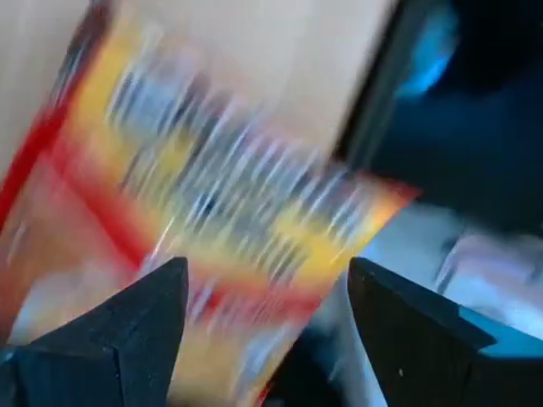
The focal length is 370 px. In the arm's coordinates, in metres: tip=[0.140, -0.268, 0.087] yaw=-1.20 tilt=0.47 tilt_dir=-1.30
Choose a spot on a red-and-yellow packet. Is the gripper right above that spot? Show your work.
Red-and-yellow packet: pixel (196, 215)
Spot straight below the gripper: (196, 206)
Offset right in the image ≈ 0.000 m
Offset up in the image ≈ -0.004 m
Image right, in the arm's axes = (cos(yaw), sin(yaw)) = (cos(-1.20), sin(-1.20)) = (0.362, -0.932)
Image up, in the arm's axes = (-sin(yaw), cos(yaw)) = (0.932, 0.362)
Move = offset right · image right + offset up · image up = 0.000 · (0.362, -0.932) + (-0.004) · (0.932, 0.362) = (-0.004, -0.001) m
Goal = tip + move = (0.140, -0.268) + (-0.004, -0.001) = (0.136, -0.269) m
Distance to move = √((-0.004)² + (-0.001)²) = 0.004 m
Lined up (within 0.02 m)? 0.004 < 0.02, so yes
